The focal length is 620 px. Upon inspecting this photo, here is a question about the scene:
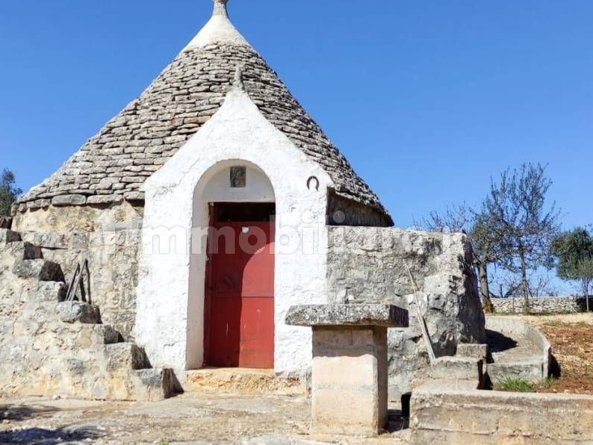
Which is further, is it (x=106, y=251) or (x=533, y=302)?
(x=533, y=302)

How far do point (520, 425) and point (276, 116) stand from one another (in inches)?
293

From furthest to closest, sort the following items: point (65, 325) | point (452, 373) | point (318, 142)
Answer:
point (318, 142), point (65, 325), point (452, 373)

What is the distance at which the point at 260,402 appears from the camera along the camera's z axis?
23.9 feet

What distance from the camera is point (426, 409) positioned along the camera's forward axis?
349cm

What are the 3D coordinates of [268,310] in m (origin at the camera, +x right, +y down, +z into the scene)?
(-0.40, 1.26, 8.87)

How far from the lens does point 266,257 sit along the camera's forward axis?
29.5ft

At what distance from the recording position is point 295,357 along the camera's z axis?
7.99 meters

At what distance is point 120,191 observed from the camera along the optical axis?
29.4ft

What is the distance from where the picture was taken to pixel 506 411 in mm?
3363

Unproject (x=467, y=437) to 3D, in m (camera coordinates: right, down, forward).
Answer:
(0.93, 1.17, 3.42)

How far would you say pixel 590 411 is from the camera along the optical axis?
3.22m

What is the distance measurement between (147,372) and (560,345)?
9.07m

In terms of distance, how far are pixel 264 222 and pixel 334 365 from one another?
422 centimetres

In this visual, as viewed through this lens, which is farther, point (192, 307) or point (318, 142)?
point (318, 142)

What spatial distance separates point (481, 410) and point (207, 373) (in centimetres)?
528

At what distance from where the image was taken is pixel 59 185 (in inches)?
369

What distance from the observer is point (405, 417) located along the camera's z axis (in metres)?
5.93

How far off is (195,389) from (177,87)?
5214mm

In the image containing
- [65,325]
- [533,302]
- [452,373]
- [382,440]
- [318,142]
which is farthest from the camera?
[533,302]

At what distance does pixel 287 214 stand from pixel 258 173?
3.34ft

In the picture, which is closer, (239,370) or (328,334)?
(328,334)

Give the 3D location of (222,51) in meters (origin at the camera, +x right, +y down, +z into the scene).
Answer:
(-1.35, -3.09, 11.26)
